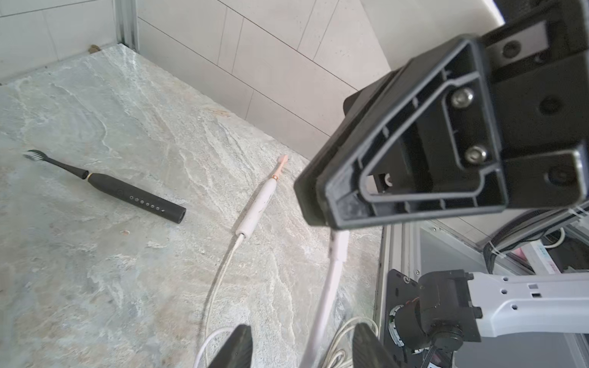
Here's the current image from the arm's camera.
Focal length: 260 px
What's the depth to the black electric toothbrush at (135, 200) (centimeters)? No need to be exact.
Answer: 37cm
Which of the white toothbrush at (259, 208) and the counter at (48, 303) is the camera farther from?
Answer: the white toothbrush
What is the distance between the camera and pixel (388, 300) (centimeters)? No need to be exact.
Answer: 44cm
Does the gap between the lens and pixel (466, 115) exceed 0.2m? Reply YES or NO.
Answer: NO
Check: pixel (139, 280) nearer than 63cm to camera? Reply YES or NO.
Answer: YES
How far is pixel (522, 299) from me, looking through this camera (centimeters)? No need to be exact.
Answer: 29cm
